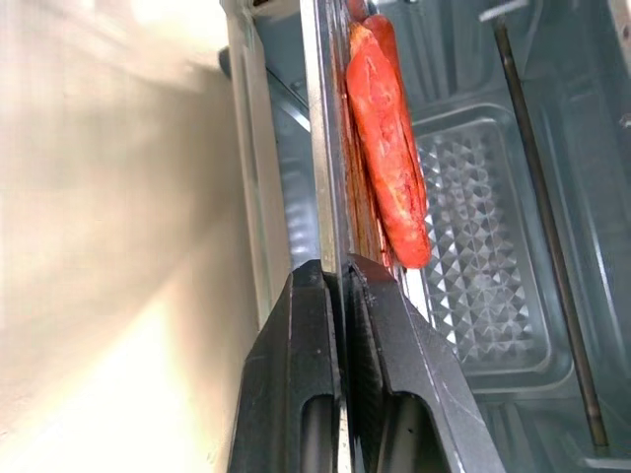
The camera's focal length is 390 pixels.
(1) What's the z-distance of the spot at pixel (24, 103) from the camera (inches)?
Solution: 5.8
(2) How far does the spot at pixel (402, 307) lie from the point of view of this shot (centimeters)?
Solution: 7.0
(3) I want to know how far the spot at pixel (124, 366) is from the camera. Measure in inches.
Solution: 6.1
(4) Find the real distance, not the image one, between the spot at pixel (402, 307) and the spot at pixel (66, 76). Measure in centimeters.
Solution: 17.7
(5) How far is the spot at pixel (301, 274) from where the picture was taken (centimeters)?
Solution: 8.2
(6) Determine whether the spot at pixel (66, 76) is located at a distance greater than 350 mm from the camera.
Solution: no
